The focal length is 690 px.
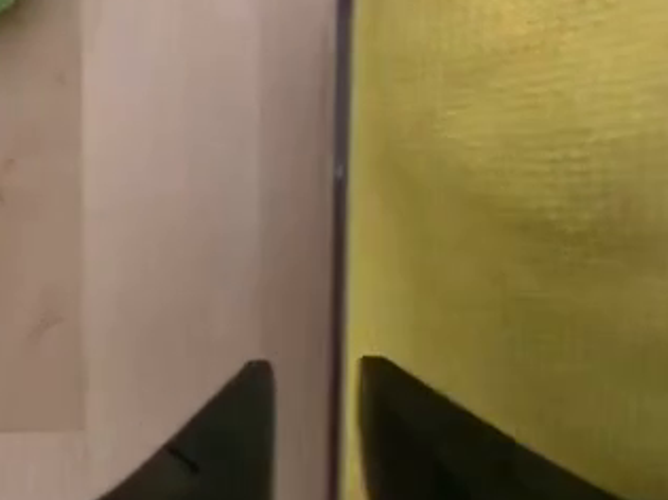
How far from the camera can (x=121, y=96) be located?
0.176 metres

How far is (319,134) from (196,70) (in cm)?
3.6

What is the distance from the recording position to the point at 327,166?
0.183 metres

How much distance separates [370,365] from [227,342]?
8.2cm

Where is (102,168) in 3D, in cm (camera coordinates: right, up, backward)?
(-6.1, 2.1, -17.5)

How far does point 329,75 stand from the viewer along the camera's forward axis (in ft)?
0.603

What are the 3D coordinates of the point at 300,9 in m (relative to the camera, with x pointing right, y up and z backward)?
(-0.010, 0.063, -0.183)

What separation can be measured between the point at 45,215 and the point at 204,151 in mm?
45

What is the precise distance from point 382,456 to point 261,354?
0.302ft

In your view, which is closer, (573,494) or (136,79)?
(573,494)

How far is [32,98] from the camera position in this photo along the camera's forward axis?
17.2cm

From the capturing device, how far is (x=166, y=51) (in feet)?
0.583

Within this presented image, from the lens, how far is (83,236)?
17.3 cm

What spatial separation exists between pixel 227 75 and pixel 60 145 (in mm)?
48

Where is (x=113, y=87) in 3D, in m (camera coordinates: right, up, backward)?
(-0.058, 0.043, -0.175)

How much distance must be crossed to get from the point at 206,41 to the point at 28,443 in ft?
0.380

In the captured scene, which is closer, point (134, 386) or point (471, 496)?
point (471, 496)

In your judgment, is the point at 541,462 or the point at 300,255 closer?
the point at 541,462

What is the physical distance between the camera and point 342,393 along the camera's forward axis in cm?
18.1

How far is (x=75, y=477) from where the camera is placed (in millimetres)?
171

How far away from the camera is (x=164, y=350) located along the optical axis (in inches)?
6.92
